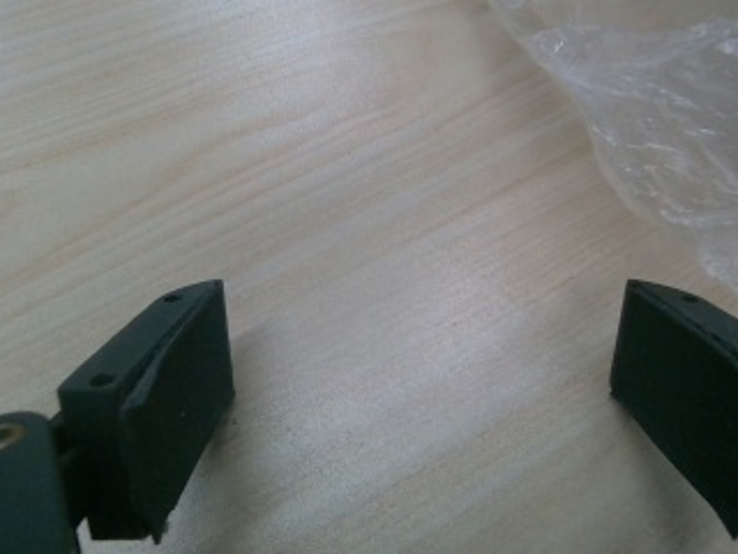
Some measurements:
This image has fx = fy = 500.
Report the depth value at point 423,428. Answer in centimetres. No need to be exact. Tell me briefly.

Close to 12 cm.

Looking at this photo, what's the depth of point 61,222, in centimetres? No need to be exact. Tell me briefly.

Maybe 14 cm.

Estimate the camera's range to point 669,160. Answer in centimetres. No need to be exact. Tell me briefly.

Depth: 15 cm.

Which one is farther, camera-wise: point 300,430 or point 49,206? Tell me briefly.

Point 49,206 is deeper.

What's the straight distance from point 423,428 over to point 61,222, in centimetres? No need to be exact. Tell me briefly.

Best guess: 11 cm.

